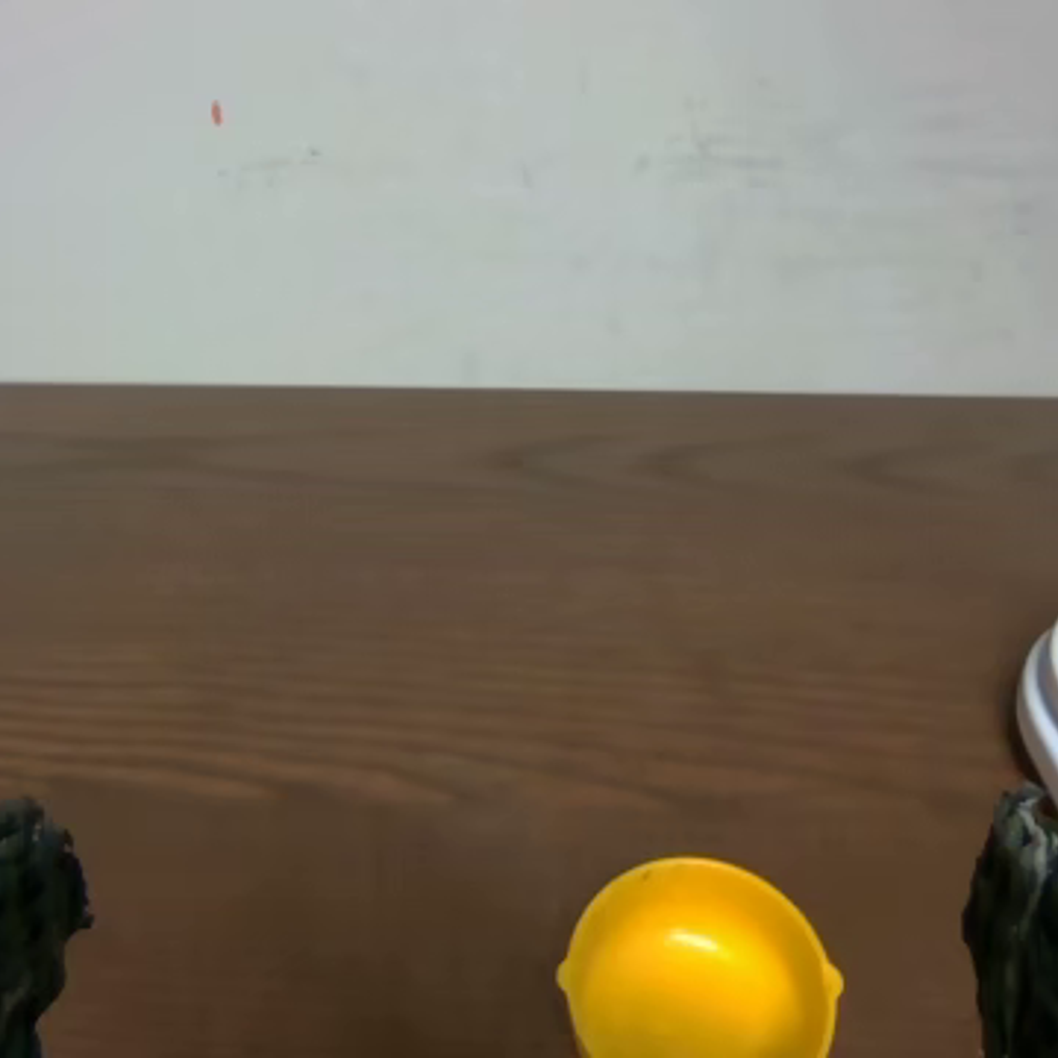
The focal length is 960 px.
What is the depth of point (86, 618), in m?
0.40
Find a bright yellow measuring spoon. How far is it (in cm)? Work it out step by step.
Pixel: (695, 980)
Opposite edges: (565, 958), (827, 958)
Size in the image = 827 − 565 = 262 px
Real size ≈ 6.6 cm
Distance = focal length × real size ÷ size in the image = 960 × 6.6 ÷ 262 = 24.2 cm
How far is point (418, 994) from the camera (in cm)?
25.6
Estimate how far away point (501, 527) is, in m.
0.47
